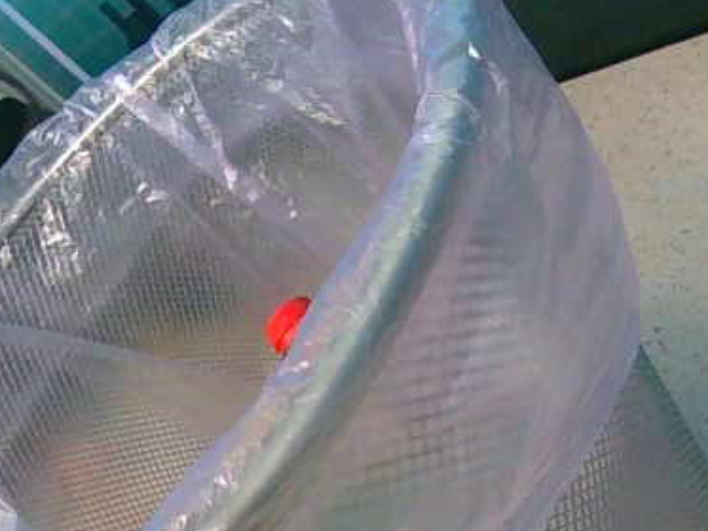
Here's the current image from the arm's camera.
**Question:** What distance is pixel column 636, row 4 from the camera at, in cm? Just the number.
**Answer:** 54.8

**Question:** depth from camera for pixel column 570, row 86
Give it in cm. Just the number.
**Answer:** 60.7

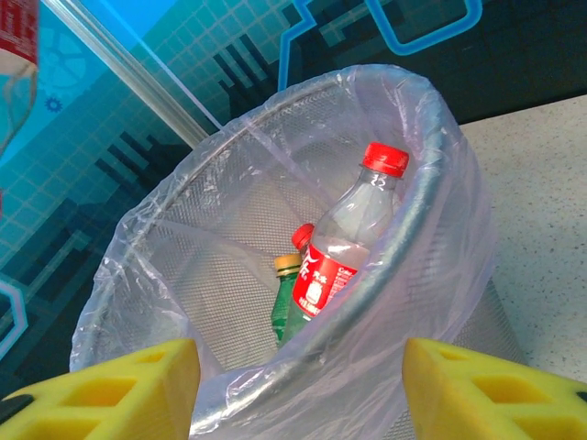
**Question:** What distance is pixel column 116, row 299 from the camera at, in cm? Just the number.
**Answer:** 26.1

**Question:** depth from camera for pixel column 533, row 190
Give it in cm. Just the number.
**Answer:** 42.6

